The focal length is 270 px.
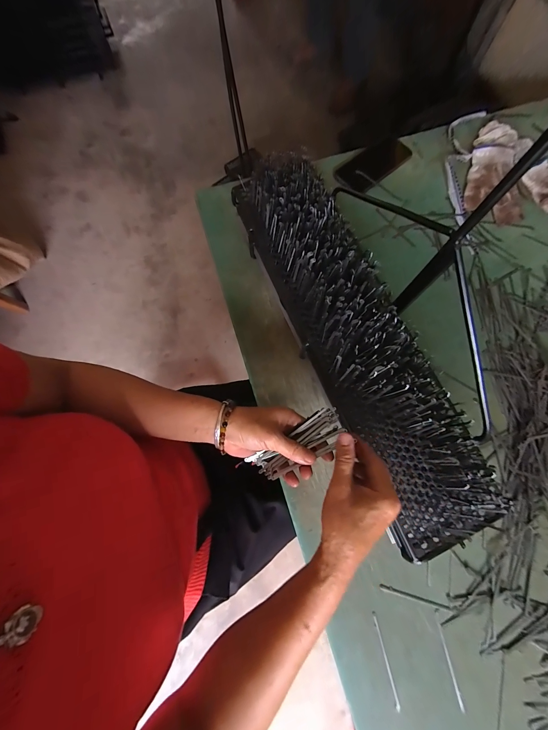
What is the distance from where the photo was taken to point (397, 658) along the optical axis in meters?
0.379

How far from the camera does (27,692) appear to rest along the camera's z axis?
147 mm

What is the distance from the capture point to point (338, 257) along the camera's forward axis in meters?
0.382

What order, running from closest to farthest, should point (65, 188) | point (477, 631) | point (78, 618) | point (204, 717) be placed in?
1. point (78, 618)
2. point (204, 717)
3. point (477, 631)
4. point (65, 188)

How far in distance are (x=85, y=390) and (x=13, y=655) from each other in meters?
0.222

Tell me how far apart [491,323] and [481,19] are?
1.160m

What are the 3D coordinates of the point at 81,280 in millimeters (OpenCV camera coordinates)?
(-891, -394, 1267)

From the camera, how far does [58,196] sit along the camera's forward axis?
1.356m

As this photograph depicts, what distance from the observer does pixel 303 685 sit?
0.907 metres

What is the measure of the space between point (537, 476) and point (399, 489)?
25.5 centimetres

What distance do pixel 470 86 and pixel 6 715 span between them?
1554 millimetres

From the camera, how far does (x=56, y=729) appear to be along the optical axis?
0.146 meters

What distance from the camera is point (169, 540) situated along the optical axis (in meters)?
0.282

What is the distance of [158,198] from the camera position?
127.8cm

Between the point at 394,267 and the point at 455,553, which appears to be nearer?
the point at 455,553

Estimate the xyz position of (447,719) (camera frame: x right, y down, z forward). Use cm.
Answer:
(22.7, 46.5, 35.9)

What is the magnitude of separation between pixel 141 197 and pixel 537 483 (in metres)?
1.663

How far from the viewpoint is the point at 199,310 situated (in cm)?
113.5

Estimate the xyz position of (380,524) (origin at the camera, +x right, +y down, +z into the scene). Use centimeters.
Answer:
(10.2, 15.2, 26.1)

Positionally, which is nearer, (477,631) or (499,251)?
(477,631)

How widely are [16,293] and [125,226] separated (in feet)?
1.828

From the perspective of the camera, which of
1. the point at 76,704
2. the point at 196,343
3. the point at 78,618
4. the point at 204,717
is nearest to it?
the point at 76,704

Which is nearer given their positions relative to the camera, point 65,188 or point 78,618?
point 78,618
